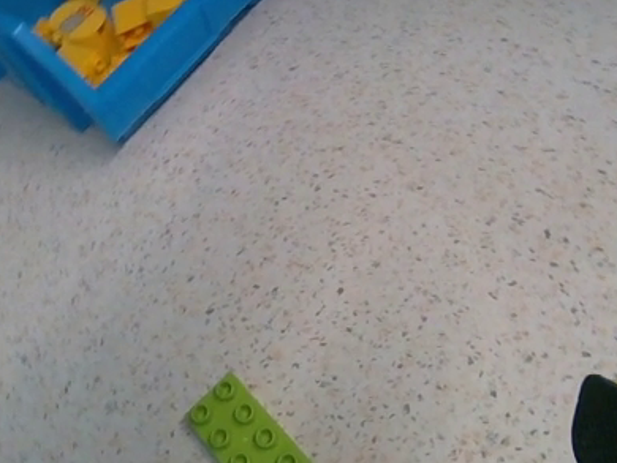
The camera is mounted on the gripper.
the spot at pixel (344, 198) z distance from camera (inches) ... 14.4
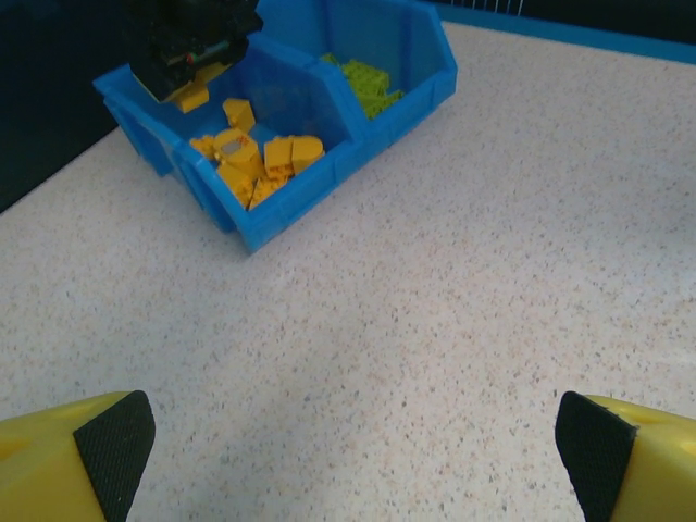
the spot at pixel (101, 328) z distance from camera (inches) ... 15.2
